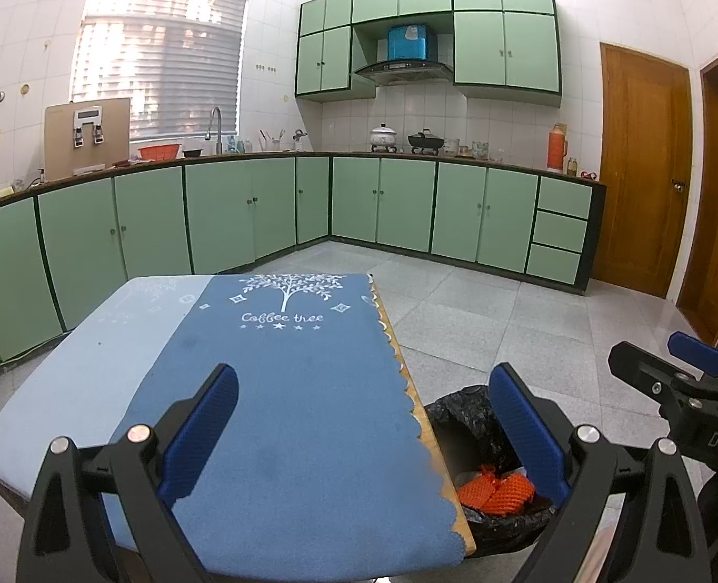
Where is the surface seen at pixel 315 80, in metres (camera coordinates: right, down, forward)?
(-0.418, -1.956, 2.529)

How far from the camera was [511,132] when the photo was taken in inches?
87.04

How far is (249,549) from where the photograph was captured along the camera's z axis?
6.79 inches

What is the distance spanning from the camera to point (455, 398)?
0.629 m

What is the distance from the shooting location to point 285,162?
7.159 ft

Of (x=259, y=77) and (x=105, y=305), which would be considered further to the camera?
(x=259, y=77)

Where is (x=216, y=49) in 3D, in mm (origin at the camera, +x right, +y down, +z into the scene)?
(-1146, -1895, 1840)

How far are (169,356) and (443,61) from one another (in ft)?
9.806

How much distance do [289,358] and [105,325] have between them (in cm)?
35.6

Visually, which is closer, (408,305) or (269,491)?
(269,491)

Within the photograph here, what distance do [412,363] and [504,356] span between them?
0.414 m

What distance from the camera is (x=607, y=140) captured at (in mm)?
1790

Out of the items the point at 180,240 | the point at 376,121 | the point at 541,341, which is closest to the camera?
the point at 541,341

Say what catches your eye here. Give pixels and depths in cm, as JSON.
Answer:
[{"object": "blue tablecloth", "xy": [283, 410], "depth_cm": 32.1}]

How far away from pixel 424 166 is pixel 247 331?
2.101 m

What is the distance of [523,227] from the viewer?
1.968 m

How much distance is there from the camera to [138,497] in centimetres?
4.3

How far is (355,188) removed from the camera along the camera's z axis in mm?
2580
